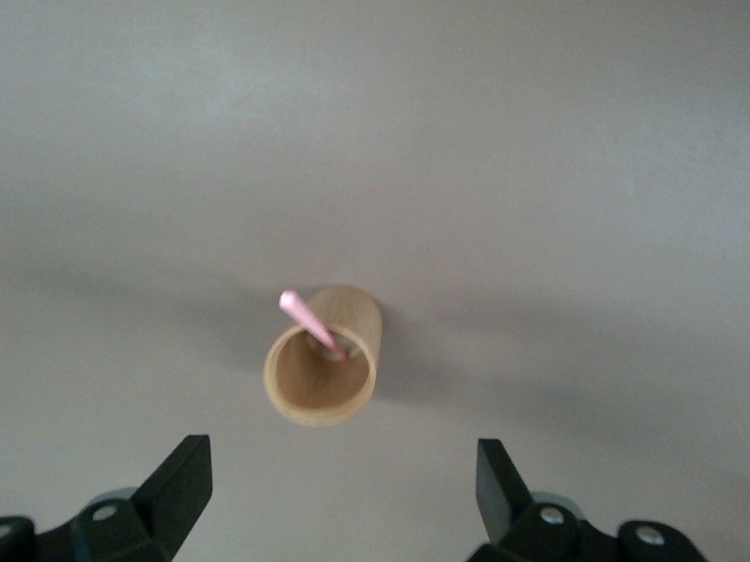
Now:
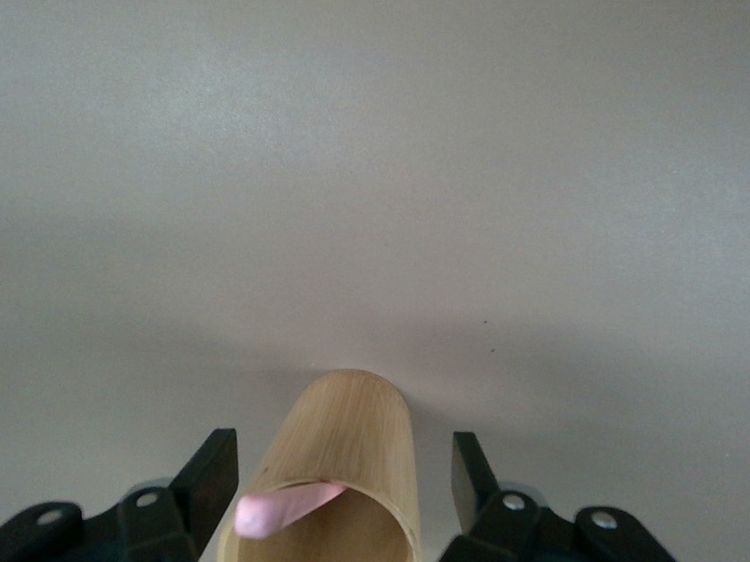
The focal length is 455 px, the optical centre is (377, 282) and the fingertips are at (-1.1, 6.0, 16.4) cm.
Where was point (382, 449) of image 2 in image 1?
[355, 317]
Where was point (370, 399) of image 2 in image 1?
[351, 297]
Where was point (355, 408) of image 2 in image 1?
[341, 299]
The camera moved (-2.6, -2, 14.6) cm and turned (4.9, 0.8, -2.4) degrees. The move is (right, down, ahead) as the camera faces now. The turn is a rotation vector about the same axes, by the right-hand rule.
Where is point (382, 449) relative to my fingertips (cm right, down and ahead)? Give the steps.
In image 1: (355, 317)
Lens distortion: small
Corrected for the turn = (355, 317) rotated by (-4.9, -0.8, 2.4) degrees = (346, 355)
Disparity in y = 355 - 449 = -94 px
Pixels from centre = 355 - 282 = 73 px
Depth = (focal length * move down - pixels from centre * move ahead) / disparity = (455 * (-2) - 73 * 14.6) / (-94) = (-910 - 1065.8) / (-94) = -1975.8 / (-94) = 21.0 cm
Right of the camera = (x - centre x) * depth / focal length = (382 - 377) * 21.0 / 455 = 0.2 cm
Down from the camera = (y - centre y) * depth / focal length = (449 - 282) * 21.0 / 455 = 7.7 cm
From the fingertips = (right, down, depth) - fingertips = (0.2, 7.7, 21.0) - (-1.1, 6.0, 16.4) = (1.3, 1.7, 4.6) cm
Between the fingers? no
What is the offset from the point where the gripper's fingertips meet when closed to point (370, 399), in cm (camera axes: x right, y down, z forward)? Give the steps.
In image 1: (351, 297)
Lens distortion: small
Corrected for the turn = (351, 297) rotated by (-4.9, -0.8, 2.4) degrees = (343, 335)
Disparity in y = 335 - 399 = -64 px
Pixels from centre = 335 - 282 = 53 px
Depth = (focal length * move down - pixels from centre * move ahead) / disparity = (455 * (-2) - 53 * 14.6) / (-64) = (-910 - 773.8) / (-64) = -1683.8 / (-64) = 26.3 cm
Right of the camera = (x - centre x) * depth / focal length = (370 - 377) * 26.3 / 455 = -0.4 cm
Down from the camera = (y - centre y) * depth / focal length = (399 - 282) * 26.3 / 455 = 6.8 cm
From the fingertips = (right, down, depth) - fingertips = (-0.4, 6.8, 26.3) - (-1.1, 6.0, 16.4) = (0.7, 0.8, 9.9) cm
Between the fingers? no
